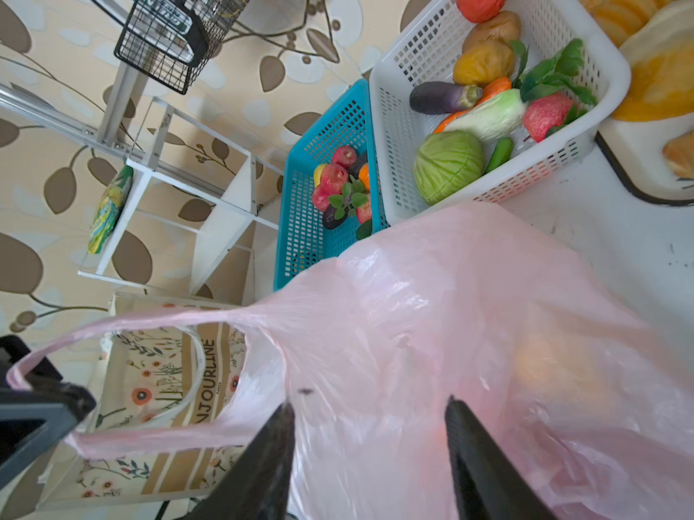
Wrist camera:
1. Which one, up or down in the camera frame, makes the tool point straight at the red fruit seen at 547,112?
up
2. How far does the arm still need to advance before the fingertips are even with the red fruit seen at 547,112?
29 centimeters
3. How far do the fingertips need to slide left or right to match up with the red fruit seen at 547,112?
right 20 centimeters
